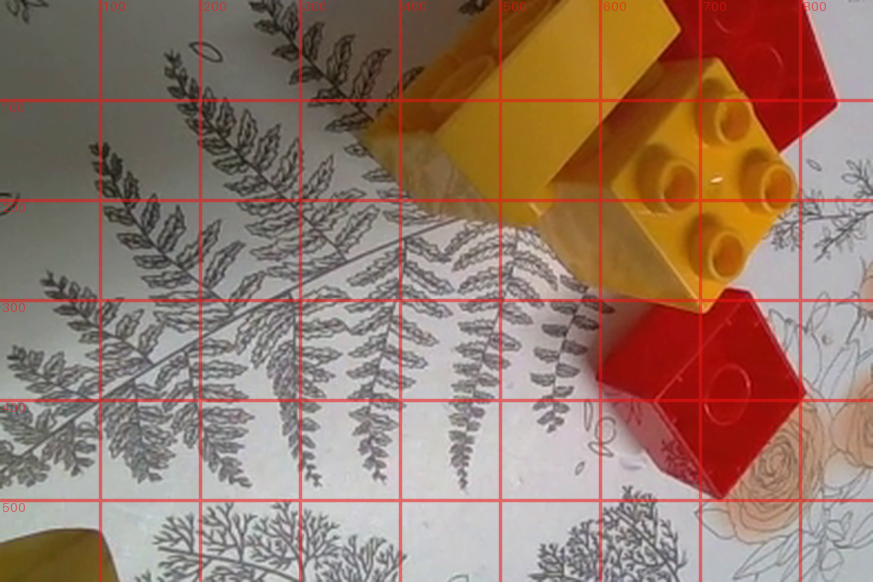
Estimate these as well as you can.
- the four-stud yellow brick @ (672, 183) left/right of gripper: right
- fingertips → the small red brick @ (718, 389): 90 mm
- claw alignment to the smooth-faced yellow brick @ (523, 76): left by 3 mm; up by 37 mm
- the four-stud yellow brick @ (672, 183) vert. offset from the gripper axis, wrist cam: up by 19 mm
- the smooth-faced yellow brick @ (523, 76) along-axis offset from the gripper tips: 62 mm
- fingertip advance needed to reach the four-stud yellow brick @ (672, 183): 62 mm
